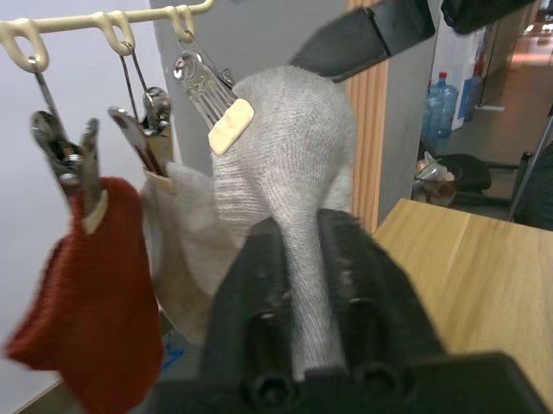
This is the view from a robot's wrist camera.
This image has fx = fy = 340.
Prompt: State how much farther from the camera the light grey sock at pixel (294, 173) is than the point at (352, 380).
Response: 5.3 centimetres

Prompt: Which one is deeper in the image, the point at (380, 232) or the point at (300, 334)?
Response: the point at (380, 232)

Prompt: I'd like the distance from the camera to the end clip at pixel (207, 87).
Response: 13.9 centimetres

Prompt: So how far away from us is the point at (430, 327) in this picture?
Response: 6.3 centimetres

Prompt: Quick one: how much further out is the point at (441, 303) than the point at (259, 141)?
Response: 24.9 centimetres

Prompt: Could you tell me how far apart the end clip at pixel (207, 87) and the light grey sock at pixel (294, 173) really are?
Response: 6.3 centimetres

Prompt: Please report the distance between the lens and the point at (443, 247).
Response: 44.6 centimetres

Prompt: In three-dimensional space, how far apart are the point at (380, 232) and the point at (352, 380)?
Response: 44.9 centimetres

